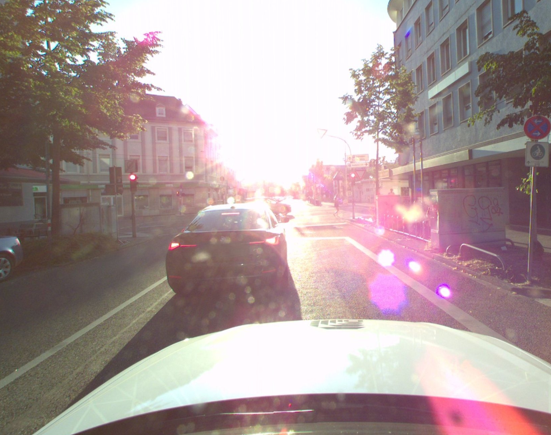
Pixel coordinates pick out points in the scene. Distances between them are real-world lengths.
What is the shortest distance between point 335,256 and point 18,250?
293 inches

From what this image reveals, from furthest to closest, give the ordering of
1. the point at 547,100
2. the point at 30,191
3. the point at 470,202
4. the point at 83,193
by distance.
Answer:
the point at 83,193
the point at 30,191
the point at 470,202
the point at 547,100

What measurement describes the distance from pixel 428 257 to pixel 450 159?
763 cm

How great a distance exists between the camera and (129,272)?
812cm

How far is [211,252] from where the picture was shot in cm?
496

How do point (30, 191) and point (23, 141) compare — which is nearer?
point (23, 141)

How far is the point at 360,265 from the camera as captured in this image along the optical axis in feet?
23.7

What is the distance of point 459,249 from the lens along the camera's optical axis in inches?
319

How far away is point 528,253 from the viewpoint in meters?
5.83

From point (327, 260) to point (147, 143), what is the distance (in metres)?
38.0

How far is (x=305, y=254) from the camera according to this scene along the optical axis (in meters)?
8.85

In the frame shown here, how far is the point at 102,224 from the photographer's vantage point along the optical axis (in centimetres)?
1361

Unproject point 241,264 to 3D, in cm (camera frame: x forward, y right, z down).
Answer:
(486, -43, 65)

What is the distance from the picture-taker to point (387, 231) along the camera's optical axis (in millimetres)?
12754

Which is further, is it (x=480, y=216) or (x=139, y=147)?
(x=139, y=147)

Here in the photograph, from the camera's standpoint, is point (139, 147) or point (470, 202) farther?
point (139, 147)

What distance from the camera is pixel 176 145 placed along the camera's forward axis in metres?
42.1

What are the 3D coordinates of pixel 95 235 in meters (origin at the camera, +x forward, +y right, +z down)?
(11.90, -5.67, 0.54)

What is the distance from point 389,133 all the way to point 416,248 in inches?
344

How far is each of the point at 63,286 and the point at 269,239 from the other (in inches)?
189

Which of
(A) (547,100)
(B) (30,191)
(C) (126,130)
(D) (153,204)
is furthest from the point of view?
(D) (153,204)

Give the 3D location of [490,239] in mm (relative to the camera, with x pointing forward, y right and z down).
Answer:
(7570, 5525, 582)

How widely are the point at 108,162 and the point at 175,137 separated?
761cm
